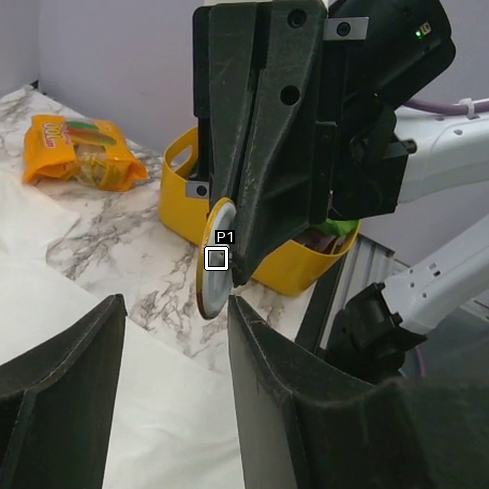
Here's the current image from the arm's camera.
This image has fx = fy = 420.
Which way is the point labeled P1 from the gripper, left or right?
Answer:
right
